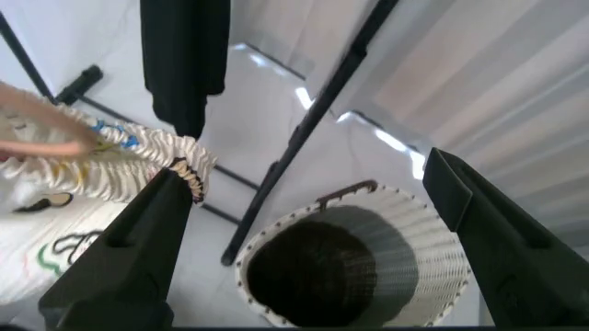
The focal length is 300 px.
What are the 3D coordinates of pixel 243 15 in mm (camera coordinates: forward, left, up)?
(1195, 190, 606)

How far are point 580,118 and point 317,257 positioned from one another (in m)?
0.97

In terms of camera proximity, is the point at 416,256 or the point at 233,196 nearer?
the point at 416,256

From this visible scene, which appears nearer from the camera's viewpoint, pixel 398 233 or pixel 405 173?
pixel 398 233

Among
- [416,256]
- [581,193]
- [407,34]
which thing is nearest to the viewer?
[416,256]

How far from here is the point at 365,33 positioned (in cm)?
40.6

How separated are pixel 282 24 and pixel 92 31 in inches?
29.21

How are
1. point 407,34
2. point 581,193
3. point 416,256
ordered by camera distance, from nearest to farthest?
point 416,256 < point 407,34 < point 581,193

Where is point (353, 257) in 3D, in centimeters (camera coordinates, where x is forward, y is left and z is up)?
(98.8, -21.1, -31.0)

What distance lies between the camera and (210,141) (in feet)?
3.64

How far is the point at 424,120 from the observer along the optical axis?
1.24 meters

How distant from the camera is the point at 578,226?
4.008 feet

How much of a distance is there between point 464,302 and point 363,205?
29.98 inches

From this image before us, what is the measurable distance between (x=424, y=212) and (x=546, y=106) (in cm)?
64.7

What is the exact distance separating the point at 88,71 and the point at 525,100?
149.5 centimetres

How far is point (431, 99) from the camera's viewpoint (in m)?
1.15

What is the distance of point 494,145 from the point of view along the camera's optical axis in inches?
45.94

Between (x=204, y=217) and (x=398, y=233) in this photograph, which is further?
(x=204, y=217)

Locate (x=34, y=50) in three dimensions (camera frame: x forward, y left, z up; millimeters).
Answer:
(1041, 905, 407)

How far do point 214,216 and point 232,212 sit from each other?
59 mm

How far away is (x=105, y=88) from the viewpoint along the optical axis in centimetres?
106.0

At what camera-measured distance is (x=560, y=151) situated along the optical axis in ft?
3.51

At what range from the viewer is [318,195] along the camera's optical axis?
1.16 meters
